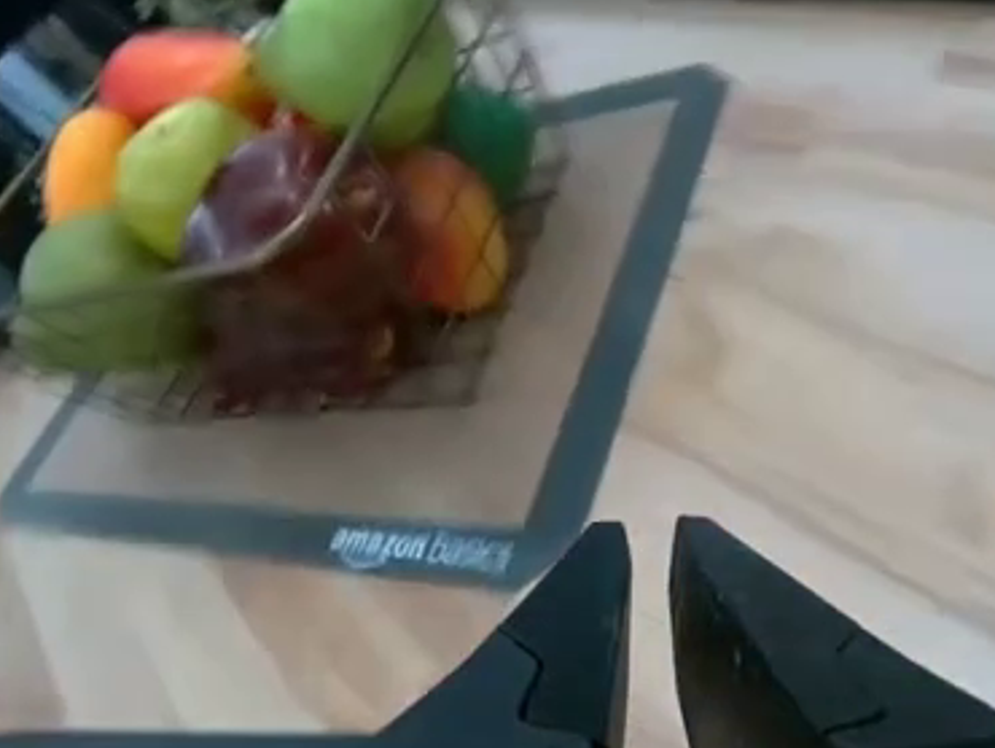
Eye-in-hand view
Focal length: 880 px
Aligning with the orange-yellow fruit at (x=445, y=200). Lateral correction? Vertical correction? Measure in millimetres. Answer in a sentence.
Correction is 58 mm left and 9 mm up.
How much farther forward along the tool axis is the orange-yellow fruit at (x=445, y=200) than the fingertips? Measure in millimetres. Tell me briefly.
274 mm.
